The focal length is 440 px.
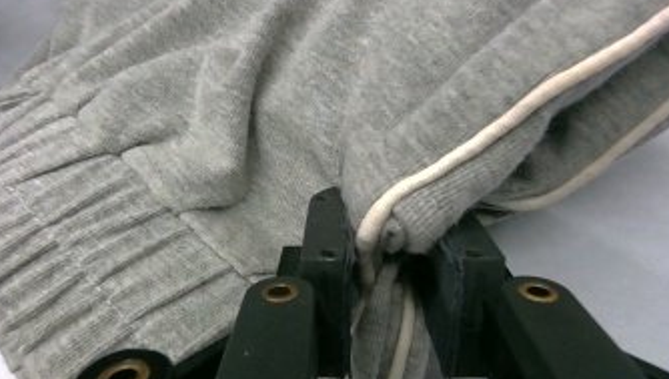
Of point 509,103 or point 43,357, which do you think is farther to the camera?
point 43,357

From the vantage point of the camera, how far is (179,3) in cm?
17.0

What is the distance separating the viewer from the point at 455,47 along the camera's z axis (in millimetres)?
84

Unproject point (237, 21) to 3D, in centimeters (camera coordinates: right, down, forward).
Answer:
(-3.5, -6.1, 15.8)

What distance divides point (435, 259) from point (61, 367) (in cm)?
10.2

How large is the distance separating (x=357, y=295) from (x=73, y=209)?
0.12m

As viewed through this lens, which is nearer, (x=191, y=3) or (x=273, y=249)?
(x=273, y=249)

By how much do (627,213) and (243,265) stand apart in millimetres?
104

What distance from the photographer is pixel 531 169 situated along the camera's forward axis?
8.8 cm

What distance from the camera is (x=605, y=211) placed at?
115 mm

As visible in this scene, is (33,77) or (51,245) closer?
(51,245)

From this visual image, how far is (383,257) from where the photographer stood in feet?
0.29

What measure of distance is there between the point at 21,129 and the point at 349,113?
15.5 cm

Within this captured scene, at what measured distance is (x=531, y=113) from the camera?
2.94 inches

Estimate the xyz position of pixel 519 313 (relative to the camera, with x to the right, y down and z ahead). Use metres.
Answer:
(0.026, 0.017, 0.060)

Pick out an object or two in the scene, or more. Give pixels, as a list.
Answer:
- pale cord [561,79]

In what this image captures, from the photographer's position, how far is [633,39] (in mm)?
69

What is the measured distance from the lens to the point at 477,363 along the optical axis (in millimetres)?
74
